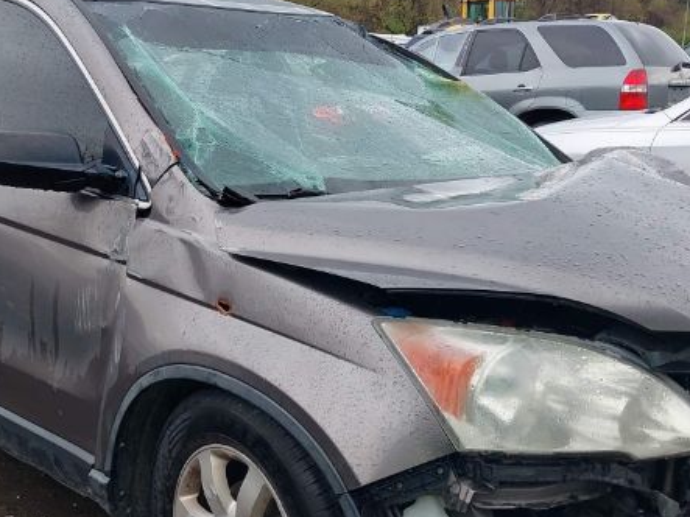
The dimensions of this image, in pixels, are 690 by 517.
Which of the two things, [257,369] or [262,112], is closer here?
[257,369]

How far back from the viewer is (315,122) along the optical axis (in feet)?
9.88

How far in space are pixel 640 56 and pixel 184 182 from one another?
30.3ft

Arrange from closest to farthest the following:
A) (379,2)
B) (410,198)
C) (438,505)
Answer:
(438,505), (410,198), (379,2)

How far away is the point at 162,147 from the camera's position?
264 centimetres

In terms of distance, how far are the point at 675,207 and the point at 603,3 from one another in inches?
2018

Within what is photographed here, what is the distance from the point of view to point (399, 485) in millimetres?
2057

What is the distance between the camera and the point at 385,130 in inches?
123

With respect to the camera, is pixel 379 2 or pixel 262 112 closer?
pixel 262 112

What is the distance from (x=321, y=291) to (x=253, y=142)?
0.67 m

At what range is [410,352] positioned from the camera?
2110 mm

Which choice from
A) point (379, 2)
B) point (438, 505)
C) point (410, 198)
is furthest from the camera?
point (379, 2)

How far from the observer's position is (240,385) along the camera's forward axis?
2.27 m

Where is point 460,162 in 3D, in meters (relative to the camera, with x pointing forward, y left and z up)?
(3.11, -0.34, 0.28)

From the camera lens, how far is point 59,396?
2.82 m

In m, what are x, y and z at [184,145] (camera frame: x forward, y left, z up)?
(2.65, 0.42, 0.30)

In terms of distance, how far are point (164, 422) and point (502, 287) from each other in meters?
1.00

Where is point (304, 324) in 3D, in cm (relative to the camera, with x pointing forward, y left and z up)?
(224, 9, -15)

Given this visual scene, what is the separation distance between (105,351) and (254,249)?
58 cm

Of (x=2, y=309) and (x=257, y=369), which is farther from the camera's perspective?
(x=2, y=309)

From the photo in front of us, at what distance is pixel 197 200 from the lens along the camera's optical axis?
8.30 feet

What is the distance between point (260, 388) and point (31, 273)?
101 cm

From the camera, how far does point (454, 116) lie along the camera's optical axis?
3491mm
